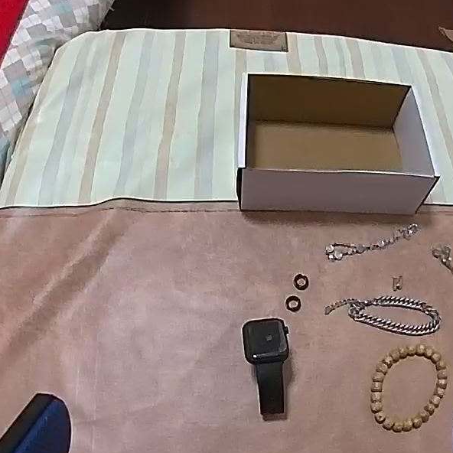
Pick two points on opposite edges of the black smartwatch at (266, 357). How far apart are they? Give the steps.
Real size ≈ 7.8 cm
Endpoints: (264, 319), (271, 416)
Size in the image = √((271 - 264)² + (416 - 319)²) = 97 px
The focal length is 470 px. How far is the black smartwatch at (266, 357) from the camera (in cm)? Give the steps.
Depth = focal length · real size / size in the image = 470 · 7.8 / 97 = 37.8 cm
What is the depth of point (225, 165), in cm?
47.5
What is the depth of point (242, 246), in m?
0.438
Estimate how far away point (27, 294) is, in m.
0.404
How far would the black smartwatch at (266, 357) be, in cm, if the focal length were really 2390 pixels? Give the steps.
Depth = focal length · real size / size in the image = 2390 · 7.8 / 97 = 192.2 cm
